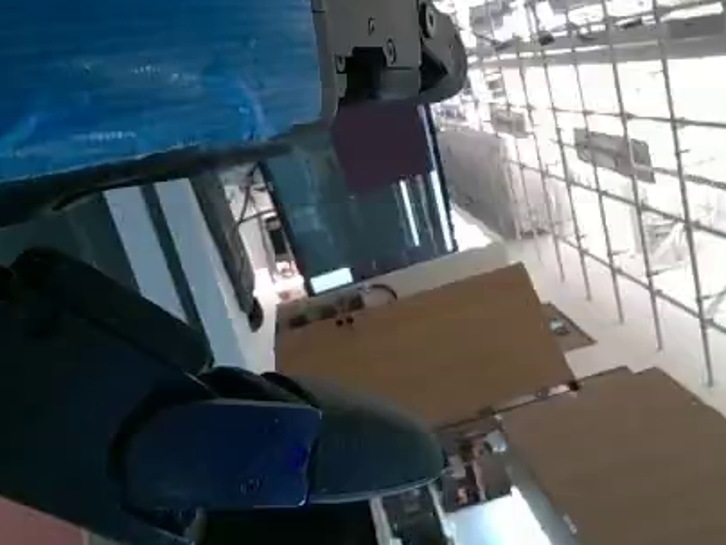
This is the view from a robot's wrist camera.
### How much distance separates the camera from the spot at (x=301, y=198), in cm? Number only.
147

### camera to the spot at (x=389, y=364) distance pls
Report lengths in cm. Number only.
359

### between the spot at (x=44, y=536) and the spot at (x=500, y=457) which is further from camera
spot at (x=500, y=457)

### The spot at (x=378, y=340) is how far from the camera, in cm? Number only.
361

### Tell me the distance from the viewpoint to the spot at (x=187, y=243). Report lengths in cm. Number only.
116

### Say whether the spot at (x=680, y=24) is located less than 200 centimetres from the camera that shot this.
no

